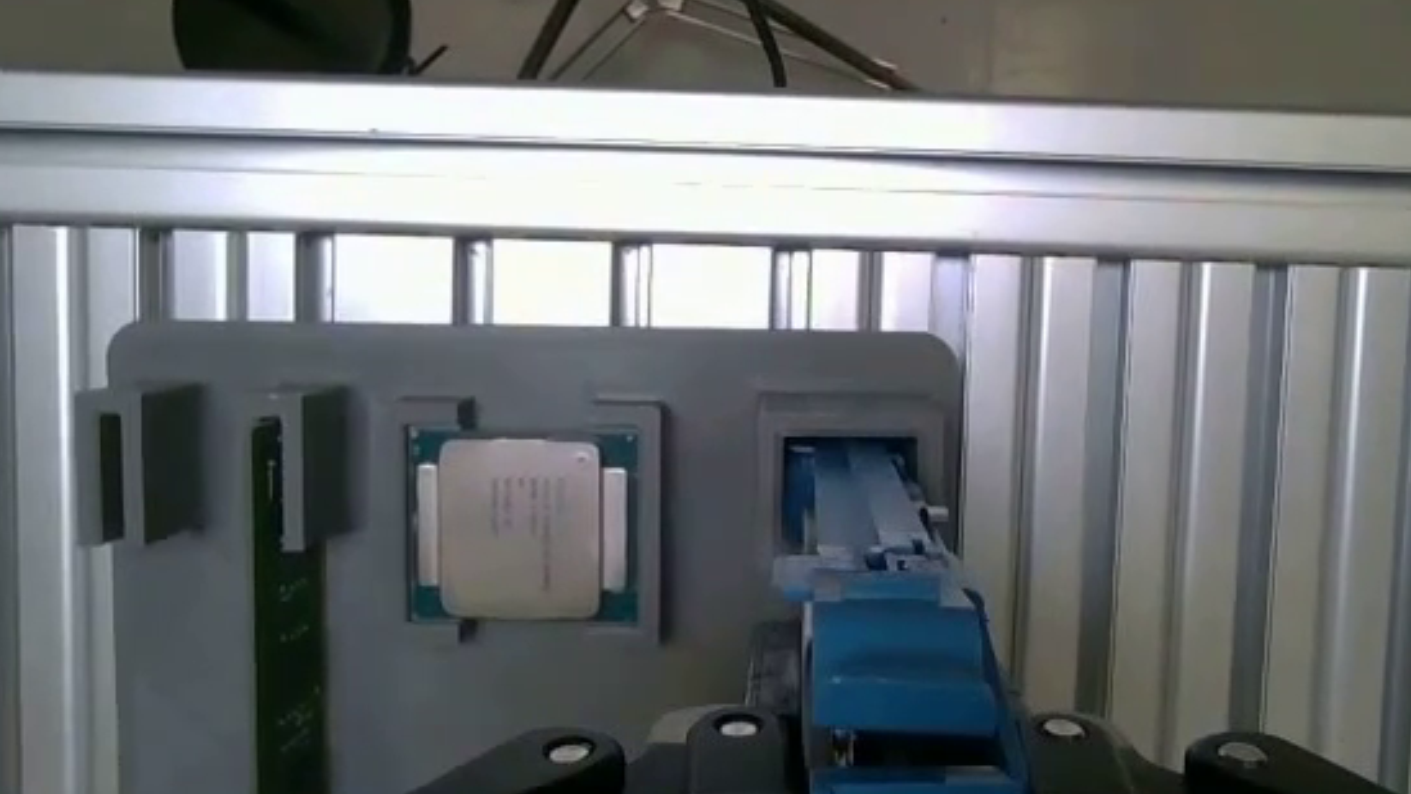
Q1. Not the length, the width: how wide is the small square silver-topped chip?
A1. about 3.7cm

